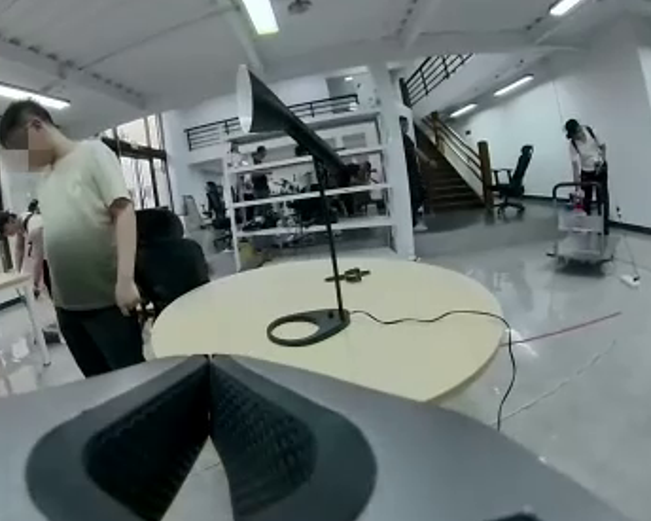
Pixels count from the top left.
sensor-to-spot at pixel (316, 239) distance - 173.2 inches
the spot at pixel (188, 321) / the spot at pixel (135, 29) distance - 110.7 inches
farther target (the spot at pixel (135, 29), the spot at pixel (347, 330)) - The spot at pixel (135, 29)
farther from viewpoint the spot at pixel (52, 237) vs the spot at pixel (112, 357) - The spot at pixel (112, 357)
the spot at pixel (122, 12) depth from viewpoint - 56.1 inches
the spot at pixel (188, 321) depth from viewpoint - 31.3 inches
